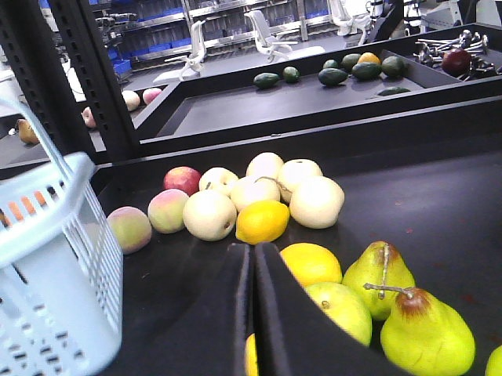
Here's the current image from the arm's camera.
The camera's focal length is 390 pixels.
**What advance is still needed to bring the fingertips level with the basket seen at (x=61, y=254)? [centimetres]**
About 17.0 centimetres.

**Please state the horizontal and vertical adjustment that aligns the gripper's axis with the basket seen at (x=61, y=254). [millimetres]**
Left by 149 millimetres, then down by 100 millimetres.

